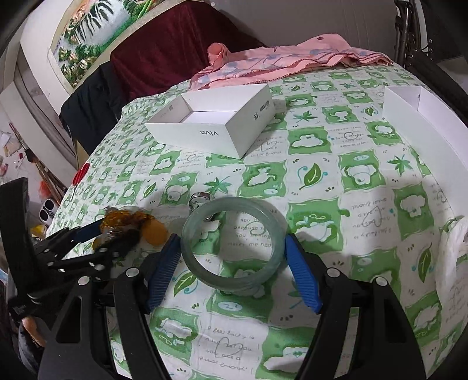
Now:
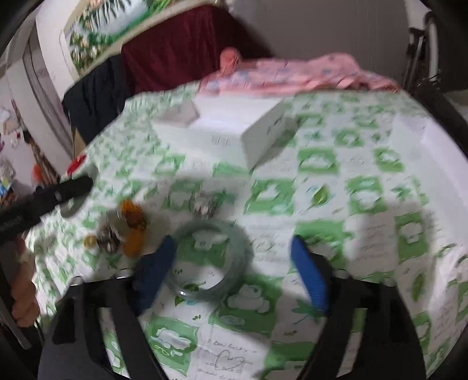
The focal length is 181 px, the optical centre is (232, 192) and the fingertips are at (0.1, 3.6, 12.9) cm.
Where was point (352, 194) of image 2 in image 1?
[346, 170]
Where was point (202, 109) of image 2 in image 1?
[193, 104]
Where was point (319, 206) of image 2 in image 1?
[312, 184]
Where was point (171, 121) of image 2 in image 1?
[164, 119]
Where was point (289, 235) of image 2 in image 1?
[282, 217]
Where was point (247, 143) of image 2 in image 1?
[233, 130]
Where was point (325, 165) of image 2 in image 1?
[316, 143]
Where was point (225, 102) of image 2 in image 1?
[213, 94]
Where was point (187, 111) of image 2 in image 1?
[178, 107]
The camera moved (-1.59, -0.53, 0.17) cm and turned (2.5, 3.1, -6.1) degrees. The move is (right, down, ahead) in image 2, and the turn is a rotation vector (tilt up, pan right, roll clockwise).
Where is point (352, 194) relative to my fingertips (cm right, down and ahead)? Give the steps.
In image 1: (346, 170)
Lens distortion: too large to triangulate
Depth by eye ≈ 13.9 cm
Right of the camera ≈ 11.0 cm
Down from the camera ≈ 0.2 cm
Offset = (right, down, depth) - fingertips = (11.0, 0.2, 13.9) - (0.1, 3.6, 12.9) = (10.9, -3.4, 1.0) cm
Is that point where the fingertips would close? no
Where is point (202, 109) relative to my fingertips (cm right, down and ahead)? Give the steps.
In image 1: (193, 104)
Lens distortion: too large to triangulate
Depth by eye ≈ 30.1 cm
Right of the camera ≈ -5.4 cm
Down from the camera ≈ -15.1 cm
Offset = (right, down, depth) - fingertips = (-5.4, -15.1, 30.1) - (0.1, 3.6, 12.9) = (-5.5, -18.7, 17.2) cm
Is that point where the fingertips would close? no
